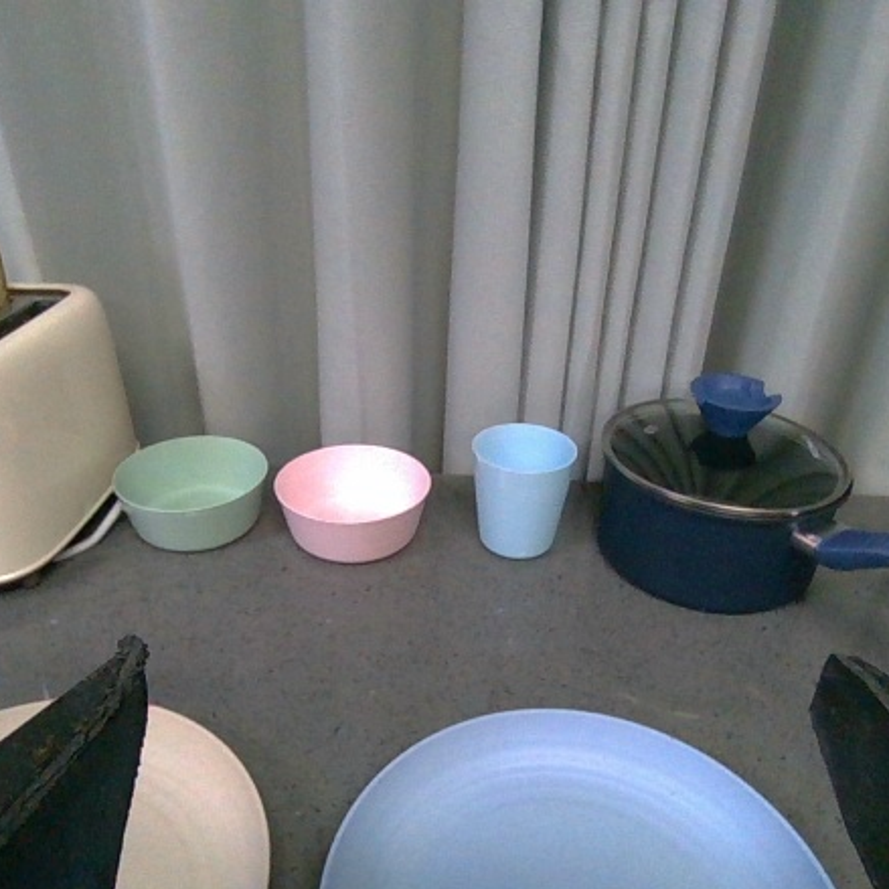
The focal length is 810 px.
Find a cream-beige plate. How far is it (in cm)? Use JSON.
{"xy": [195, 811], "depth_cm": 38.9}
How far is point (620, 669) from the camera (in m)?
0.502
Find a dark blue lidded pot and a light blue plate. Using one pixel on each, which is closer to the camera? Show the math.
Dark blue lidded pot: pixel (721, 497), depth: about 51.5 cm
Light blue plate: pixel (590, 851), depth: about 38.4 cm
Comparison: 38.4 < 51.5
Answer: light blue plate
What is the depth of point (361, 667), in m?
0.501
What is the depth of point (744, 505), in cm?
50.8
